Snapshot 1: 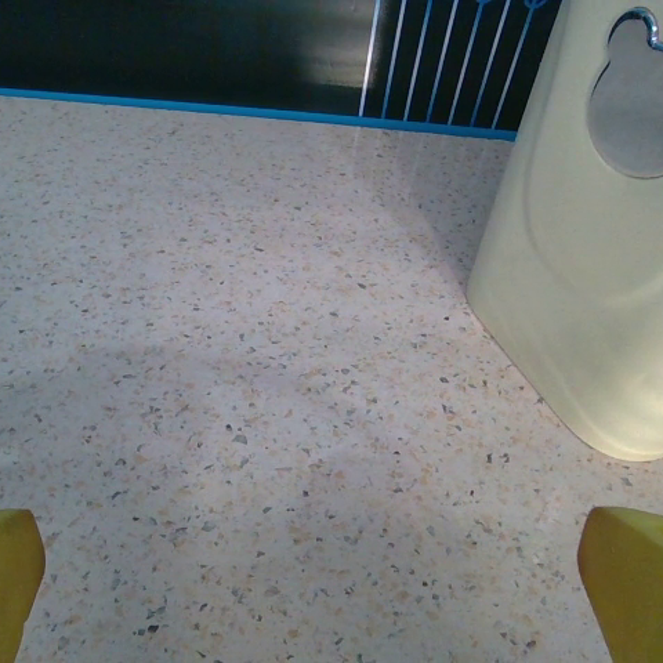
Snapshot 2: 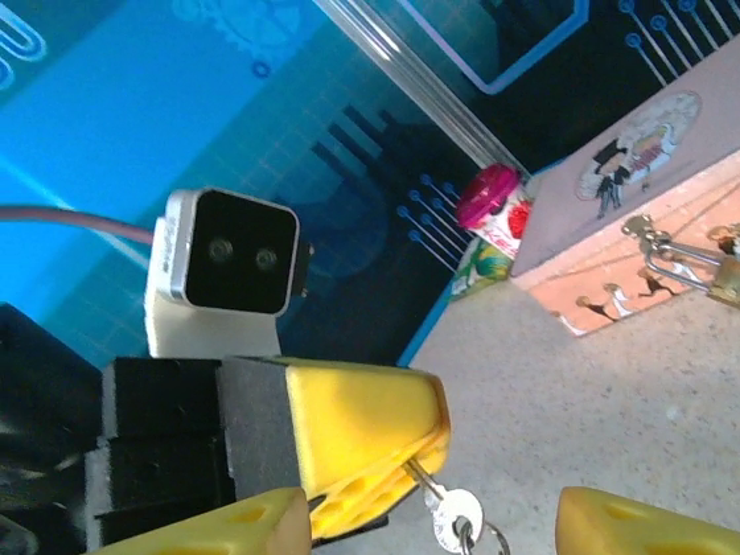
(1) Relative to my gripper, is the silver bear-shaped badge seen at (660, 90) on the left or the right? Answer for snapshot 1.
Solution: Right
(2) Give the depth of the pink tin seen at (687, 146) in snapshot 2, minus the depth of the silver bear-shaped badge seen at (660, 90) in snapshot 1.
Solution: 0.210 m
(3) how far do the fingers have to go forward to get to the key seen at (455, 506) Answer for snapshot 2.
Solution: 0.025 m
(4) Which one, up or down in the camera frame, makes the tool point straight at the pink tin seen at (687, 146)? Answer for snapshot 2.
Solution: Up
